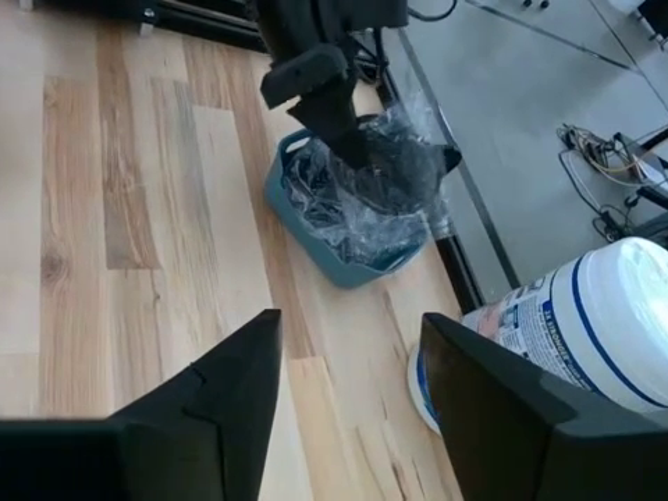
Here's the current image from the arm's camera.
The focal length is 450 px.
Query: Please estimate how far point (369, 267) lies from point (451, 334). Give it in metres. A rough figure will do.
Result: 0.31 metres
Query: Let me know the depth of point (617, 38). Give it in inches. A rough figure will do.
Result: 199 inches
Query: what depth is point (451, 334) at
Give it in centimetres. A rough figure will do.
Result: 9 centimetres
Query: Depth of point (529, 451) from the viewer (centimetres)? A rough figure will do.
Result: 6 centimetres
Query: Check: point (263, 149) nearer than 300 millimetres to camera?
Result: no
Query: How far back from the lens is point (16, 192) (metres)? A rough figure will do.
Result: 0.32 metres
